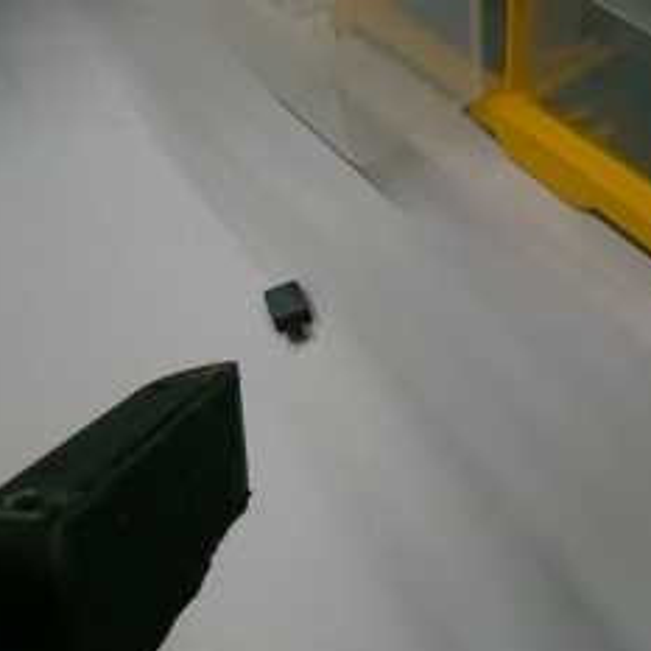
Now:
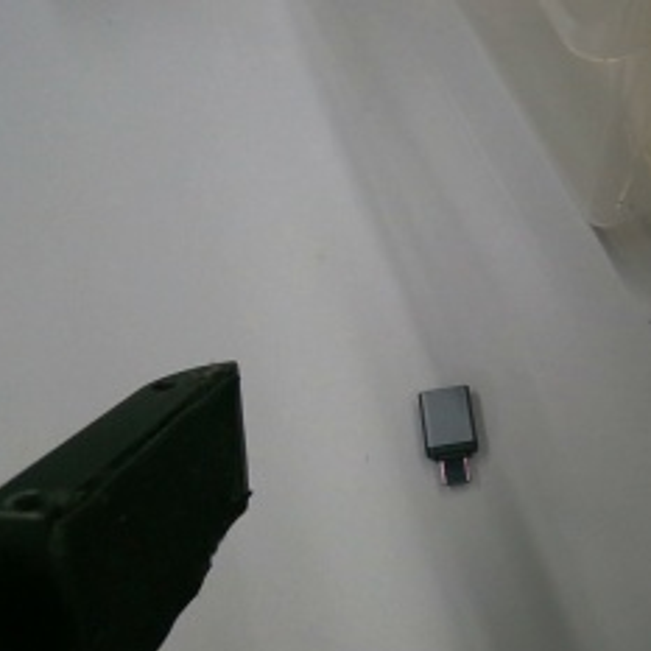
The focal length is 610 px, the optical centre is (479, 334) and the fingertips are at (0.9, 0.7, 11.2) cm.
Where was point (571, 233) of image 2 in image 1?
[350, 182]
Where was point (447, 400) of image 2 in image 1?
[283, 292]
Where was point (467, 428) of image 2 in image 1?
[300, 304]
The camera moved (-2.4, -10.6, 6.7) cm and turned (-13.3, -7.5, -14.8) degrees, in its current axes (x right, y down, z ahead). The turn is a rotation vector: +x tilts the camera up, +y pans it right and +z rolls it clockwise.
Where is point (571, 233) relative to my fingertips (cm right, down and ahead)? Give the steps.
Same point in image 1: (350, 182)
Lens distortion: small
Without the rotation = (350, 182) rotated by (13.3, 7.5, 14.8) degrees = (488, 4)
Parallax in y = 4 - 233 = -229 px
Pixels from centre = 4 - 334 = -330 px
Depth = (focal length · move down - pixels from centre · move ahead) / parallax = (610 · (-10.6) - (-330) · 6.7) / (-229) = (-6466 - (-2211)) / (-229) = -4255 / (-229) = 18.6 cm
Right of the camera = (x - centre x) · depth / focal length = (571 - 479) · 18.6 / 610 = 2.8 cm
Down from the camera = (y - centre y) · depth / focal length = (233 - 334) · 18.6 / 610 = -3.1 cm
Offset = (right, down, depth) - fingertips = (2.8, -3.1, 18.6) - (0.9, 0.7, 11.2) = (1.9, -3.8, 7.4) cm
Between the fingers? no
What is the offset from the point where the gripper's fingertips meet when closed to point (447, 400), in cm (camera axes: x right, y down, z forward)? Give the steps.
Same point in image 1: (283, 292)
Lens distortion: small
Without the rotation = (283, 292) rotated by (13.3, 7.5, 14.8) degrees = (396, 109)
Parallax in y = 109 - 400 = -291 px
Pixels from centre = 109 - 334 = -225 px
Depth = (focal length · move down - pixels from centre · move ahead) / parallax = (610 · (-10.6) - (-225) · 6.7) / (-291) = (-6466 - (-1507.5)) / (-291) = -4958.5 / (-291) = 17.0 cm
Right of the camera = (x - centre x) · depth / focal length = (447 - 479) · 17.0 / 610 = -0.9 cm
Down from the camera = (y - centre y) · depth / focal length = (400 - 334) · 17.0 / 610 = 1.8 cm
Offset = (right, down, depth) - fingertips = (-0.9, 1.8, 17.0) - (0.9, 0.7, 11.2) = (-1.8, 1.1, 5.8) cm
Between the fingers? no
